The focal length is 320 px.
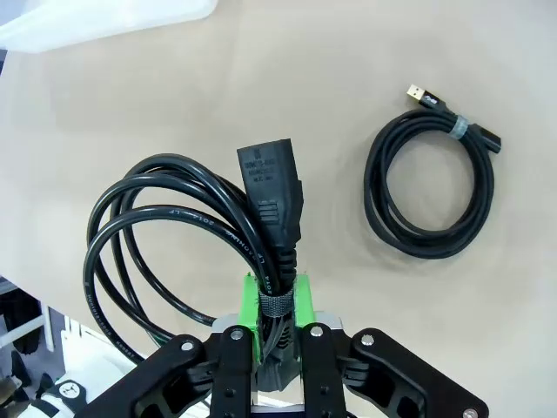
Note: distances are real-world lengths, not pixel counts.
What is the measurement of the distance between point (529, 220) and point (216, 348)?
29.9 cm

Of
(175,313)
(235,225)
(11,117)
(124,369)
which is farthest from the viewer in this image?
(124,369)

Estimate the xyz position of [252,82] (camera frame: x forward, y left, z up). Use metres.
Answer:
(0.266, 0.022, 0.119)

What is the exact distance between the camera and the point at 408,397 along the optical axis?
0.08 meters

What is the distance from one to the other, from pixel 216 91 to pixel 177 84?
4.2cm

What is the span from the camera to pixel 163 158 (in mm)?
138

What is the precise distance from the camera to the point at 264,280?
0.428 feet

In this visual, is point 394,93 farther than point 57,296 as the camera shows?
No

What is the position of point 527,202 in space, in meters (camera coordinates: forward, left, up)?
(0.233, -0.239, 0.012)

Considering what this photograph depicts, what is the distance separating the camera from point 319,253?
0.889 feet

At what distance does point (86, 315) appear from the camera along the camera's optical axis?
32.5cm

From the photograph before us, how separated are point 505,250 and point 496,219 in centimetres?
3.2

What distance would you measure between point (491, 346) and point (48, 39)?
0.62 metres

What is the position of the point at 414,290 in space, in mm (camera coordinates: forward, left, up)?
(260, -124, -67)

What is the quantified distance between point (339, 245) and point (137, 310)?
17.1 cm

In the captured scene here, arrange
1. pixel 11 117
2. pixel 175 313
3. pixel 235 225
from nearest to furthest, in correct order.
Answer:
pixel 235 225 < pixel 175 313 < pixel 11 117

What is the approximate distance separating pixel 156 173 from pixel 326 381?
109mm

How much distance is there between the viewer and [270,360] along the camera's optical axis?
150mm

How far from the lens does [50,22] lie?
0.935 feet

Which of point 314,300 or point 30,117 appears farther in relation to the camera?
point 30,117

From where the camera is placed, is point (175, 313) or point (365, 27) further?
point (175, 313)

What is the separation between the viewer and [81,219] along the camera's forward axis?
12.24 inches

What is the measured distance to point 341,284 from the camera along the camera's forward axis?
0.888 ft
